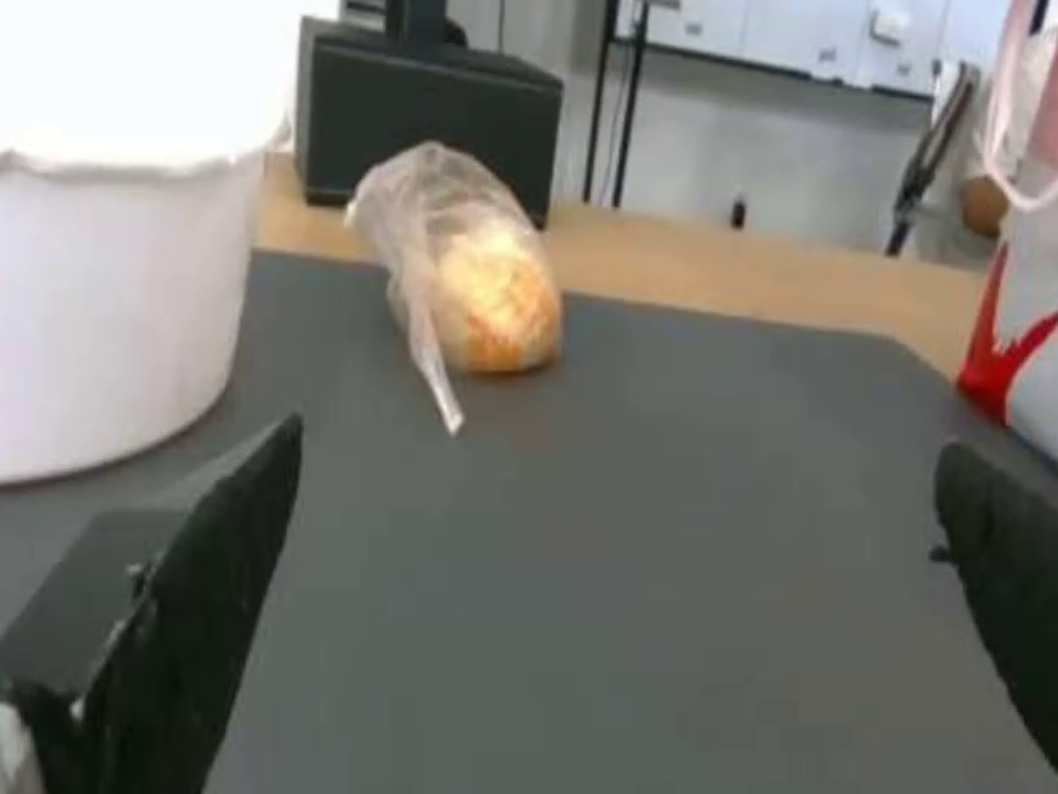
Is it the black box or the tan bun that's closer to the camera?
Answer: The tan bun
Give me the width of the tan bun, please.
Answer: Approximately 6.7 centimeters
